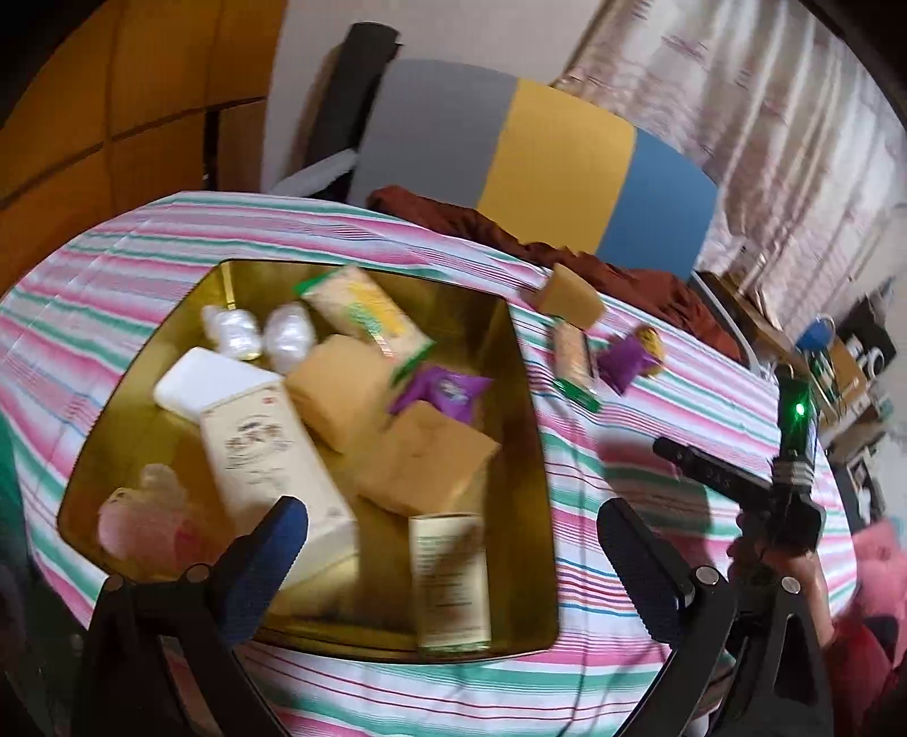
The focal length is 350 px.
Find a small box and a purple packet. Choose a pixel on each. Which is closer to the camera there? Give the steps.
Small box: pixel (451, 573), depth ≈ 13.7 cm
Purple packet: pixel (440, 392), depth ≈ 23.6 cm
Depths: 13.7 < 23.6
Answer: small box
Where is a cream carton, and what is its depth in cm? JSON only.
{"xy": [267, 448], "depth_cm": 15.2}
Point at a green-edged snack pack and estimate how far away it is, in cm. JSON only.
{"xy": [369, 312], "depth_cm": 26.0}
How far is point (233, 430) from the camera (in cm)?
15.3
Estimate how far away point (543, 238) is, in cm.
91.9
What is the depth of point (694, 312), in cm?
69.2
